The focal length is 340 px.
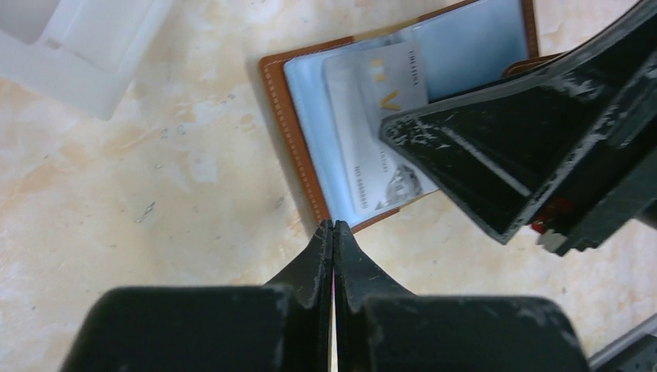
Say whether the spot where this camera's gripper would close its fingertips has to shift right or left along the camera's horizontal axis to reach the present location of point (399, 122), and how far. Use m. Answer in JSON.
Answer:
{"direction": "right", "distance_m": 0.032}

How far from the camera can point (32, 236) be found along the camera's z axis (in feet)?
0.439

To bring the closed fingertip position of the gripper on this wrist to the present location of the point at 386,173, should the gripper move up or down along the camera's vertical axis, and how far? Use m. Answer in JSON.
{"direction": "up", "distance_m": 0.026}

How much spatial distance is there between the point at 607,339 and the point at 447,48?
0.362m

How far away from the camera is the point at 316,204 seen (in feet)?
0.592

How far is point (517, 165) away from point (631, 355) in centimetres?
37.4

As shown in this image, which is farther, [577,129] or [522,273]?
[522,273]

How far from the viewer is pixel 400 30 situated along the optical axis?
0.183 m

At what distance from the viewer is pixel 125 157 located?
14.5 centimetres

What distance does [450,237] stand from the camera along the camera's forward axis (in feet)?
0.758

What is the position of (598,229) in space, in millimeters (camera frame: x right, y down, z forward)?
(94, 16, 117)

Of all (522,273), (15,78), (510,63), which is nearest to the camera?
(15,78)

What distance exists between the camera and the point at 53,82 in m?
0.096

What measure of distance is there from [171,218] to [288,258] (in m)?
0.062

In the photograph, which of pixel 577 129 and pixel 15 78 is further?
pixel 577 129

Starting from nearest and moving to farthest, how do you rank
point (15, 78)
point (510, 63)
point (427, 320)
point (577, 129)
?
point (427, 320), point (15, 78), point (577, 129), point (510, 63)

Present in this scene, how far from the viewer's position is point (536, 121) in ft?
0.410

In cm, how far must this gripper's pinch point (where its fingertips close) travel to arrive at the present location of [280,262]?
4.8

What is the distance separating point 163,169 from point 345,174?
8.8 cm

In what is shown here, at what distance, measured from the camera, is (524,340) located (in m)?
0.030

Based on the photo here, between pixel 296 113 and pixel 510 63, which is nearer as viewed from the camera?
pixel 296 113

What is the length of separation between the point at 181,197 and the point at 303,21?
0.107m

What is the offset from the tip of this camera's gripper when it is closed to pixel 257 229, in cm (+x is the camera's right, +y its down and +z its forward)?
(-3.9, 0.3, 2.4)

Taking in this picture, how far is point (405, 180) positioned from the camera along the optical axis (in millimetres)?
193

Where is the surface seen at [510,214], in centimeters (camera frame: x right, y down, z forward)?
(7.3, 1.2, 13.8)

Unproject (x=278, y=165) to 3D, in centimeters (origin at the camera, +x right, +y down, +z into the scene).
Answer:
(-2.9, -1.1, 17.4)
